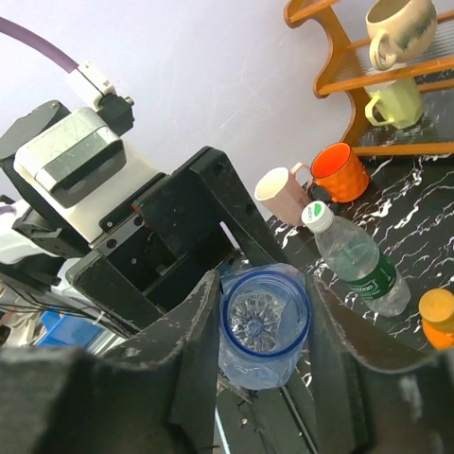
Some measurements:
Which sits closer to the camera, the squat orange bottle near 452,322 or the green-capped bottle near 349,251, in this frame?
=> The nearer to the camera, of the squat orange bottle near 452,322 and the green-capped bottle near 349,251, is the squat orange bottle.
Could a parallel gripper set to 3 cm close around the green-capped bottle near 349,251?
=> No
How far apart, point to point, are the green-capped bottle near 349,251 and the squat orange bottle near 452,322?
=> Measured in 3D, the distance from the green-capped bottle near 349,251 to the squat orange bottle near 452,322 is 13.3 cm.
